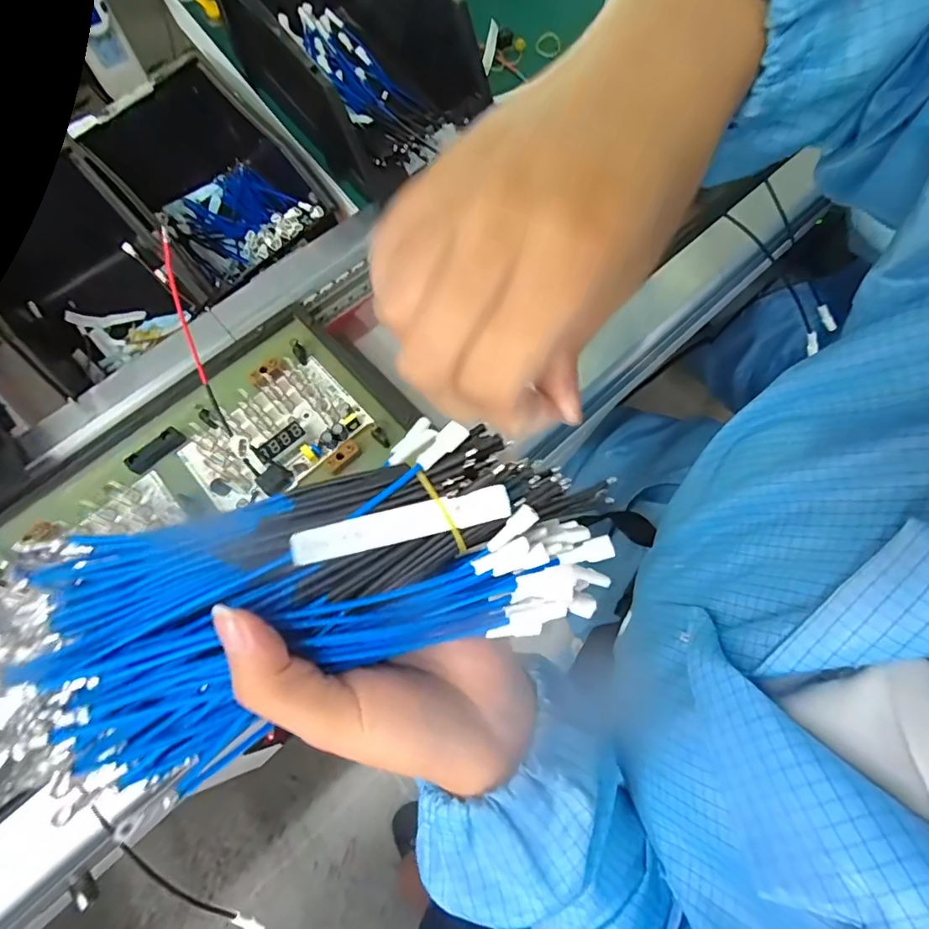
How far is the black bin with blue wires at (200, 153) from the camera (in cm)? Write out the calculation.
Edges: (142, 95), (268, 267)
Physical size ~ 22.9 cm
Size in pixels = sqrt((268 - 142)**2 + (267 - 95)**2) = 213 px
Focal length ~ 490 px
Depth = focal length * physical size / size in pixels = 490 * 22.9 / 213 = 52.7 cm
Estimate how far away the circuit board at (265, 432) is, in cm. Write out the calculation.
Edges: (199, 485), (337, 381)
Physical size ~ 14.0 cm
Size in pixels = sqrt((337 - 199)**2 + (485 - 381)**2) = 173 px
Depth = focal length * physical size / size in pixels = 490 * 14.0 / 173 = 39.7 cm
